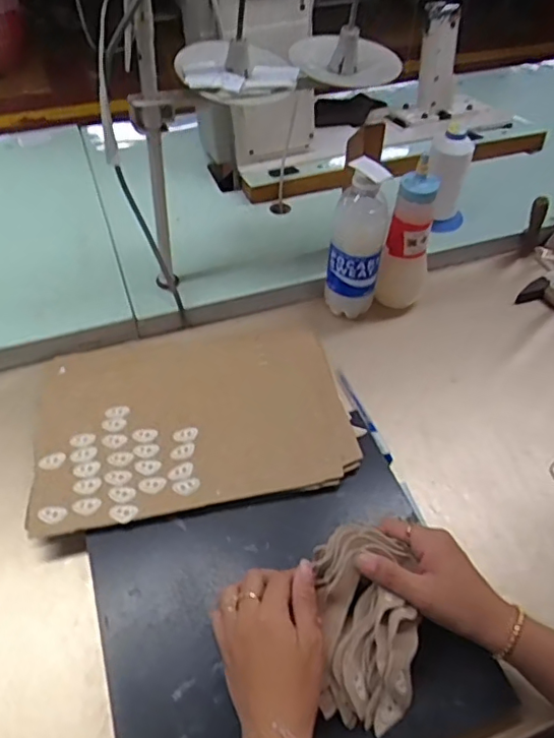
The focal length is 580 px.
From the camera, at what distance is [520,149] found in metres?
1.002

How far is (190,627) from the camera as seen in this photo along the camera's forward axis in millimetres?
492

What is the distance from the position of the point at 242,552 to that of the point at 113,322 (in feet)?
1.094

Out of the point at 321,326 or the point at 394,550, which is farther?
the point at 321,326

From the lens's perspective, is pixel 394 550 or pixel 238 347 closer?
pixel 394 550

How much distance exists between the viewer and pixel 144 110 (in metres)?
0.595

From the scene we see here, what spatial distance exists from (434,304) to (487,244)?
0.138 m

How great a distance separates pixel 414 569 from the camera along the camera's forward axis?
467 millimetres

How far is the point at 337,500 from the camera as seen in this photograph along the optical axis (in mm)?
564

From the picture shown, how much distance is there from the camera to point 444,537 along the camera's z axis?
1.592ft

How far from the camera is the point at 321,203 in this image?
2.846 feet

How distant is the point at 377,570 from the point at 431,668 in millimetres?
86

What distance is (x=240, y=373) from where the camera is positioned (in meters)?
0.672

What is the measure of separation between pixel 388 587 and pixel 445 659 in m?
0.073

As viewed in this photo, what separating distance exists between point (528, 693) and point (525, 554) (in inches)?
5.21

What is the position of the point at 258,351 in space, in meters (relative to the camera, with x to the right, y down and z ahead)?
(-0.022, -0.021, 0.695)

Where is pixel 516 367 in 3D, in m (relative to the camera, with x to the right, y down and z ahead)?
(0.294, -0.002, 0.711)

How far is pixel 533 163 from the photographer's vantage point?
3.327 feet

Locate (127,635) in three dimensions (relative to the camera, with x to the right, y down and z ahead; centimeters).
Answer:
(-12.5, 22.3, 48.4)

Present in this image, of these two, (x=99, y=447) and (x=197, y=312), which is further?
(x=197, y=312)

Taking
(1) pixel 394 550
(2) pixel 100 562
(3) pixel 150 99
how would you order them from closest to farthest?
(1) pixel 394 550
(2) pixel 100 562
(3) pixel 150 99

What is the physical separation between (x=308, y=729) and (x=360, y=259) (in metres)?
0.479

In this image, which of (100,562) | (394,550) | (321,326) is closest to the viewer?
(394,550)
